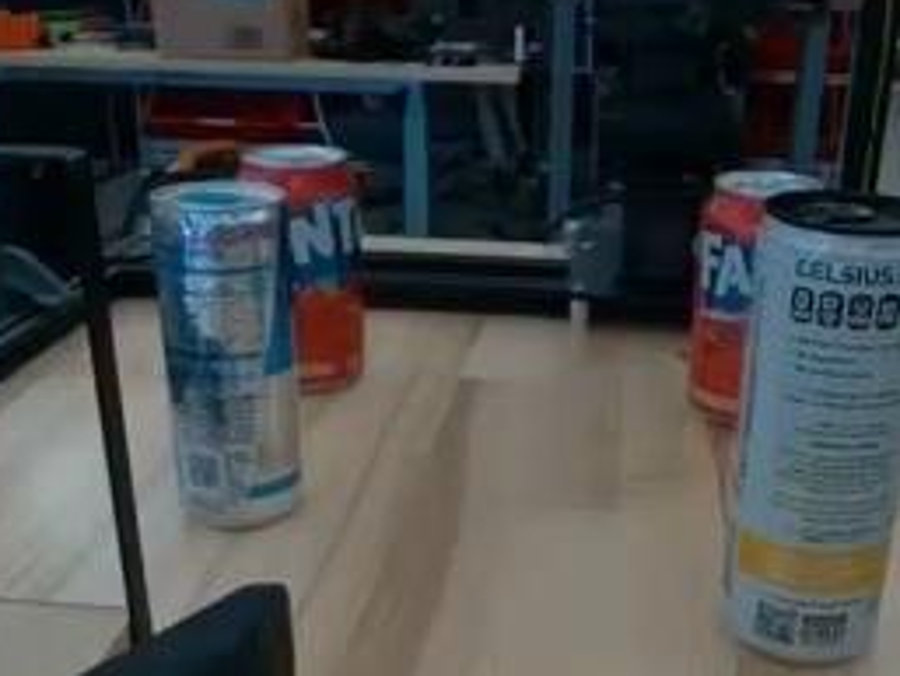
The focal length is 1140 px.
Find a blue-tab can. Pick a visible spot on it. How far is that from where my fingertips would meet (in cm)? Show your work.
Where the fingertips would meet: at (683, 653), depth ≈ 11.0 cm
Blue-tab can: at (215, 218), depth ≈ 43.7 cm
Ahead = object depth - fingertip depth = 43.7 - 11.0 = 32.7 cm
Right of the fingertips ≈ -15.0 cm
Down from the fingertips ≈ -11.0 cm
Total distance = √(ahead² + right² + down²) = √(32.7² + (-15.0)² + (-11.0)²) = 37.6 cm
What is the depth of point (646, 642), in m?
0.414
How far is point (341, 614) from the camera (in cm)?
42.2
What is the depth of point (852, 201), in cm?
36.8
